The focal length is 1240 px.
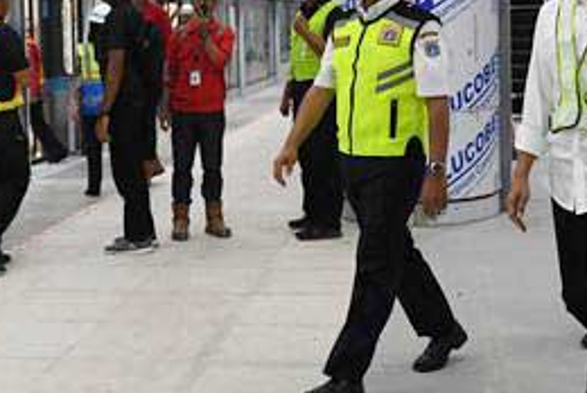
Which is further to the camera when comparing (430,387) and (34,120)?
(34,120)

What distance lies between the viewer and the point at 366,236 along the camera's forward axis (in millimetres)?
4378

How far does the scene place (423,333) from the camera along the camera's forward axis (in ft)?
16.1

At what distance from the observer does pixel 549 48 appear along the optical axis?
12.4 feet

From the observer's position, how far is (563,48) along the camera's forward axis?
3.71 meters

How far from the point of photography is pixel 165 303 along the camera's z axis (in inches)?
245

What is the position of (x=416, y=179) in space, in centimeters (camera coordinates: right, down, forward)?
(44, -6, 444)

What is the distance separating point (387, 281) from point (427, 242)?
3164 mm

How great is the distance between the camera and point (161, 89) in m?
7.67

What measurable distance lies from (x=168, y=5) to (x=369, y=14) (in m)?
11.8

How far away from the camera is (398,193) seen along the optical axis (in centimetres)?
441

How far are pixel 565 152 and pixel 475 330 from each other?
1927 mm

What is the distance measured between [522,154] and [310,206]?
4.23 metres

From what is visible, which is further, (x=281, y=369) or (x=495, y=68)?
(x=495, y=68)

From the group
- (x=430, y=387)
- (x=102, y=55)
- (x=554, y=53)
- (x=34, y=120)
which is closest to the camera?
(x=554, y=53)

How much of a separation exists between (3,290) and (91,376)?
1.83 metres

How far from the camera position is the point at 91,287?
21.8 feet

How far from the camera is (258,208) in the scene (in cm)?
928

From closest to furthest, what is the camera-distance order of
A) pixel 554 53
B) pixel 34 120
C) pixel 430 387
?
pixel 554 53 → pixel 430 387 → pixel 34 120

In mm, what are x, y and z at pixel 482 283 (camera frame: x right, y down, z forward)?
(975, 448, 6399)

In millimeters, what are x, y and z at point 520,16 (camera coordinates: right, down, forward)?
(3521, -2782, 18963)

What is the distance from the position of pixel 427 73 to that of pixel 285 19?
27.5 m

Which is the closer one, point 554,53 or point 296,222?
point 554,53
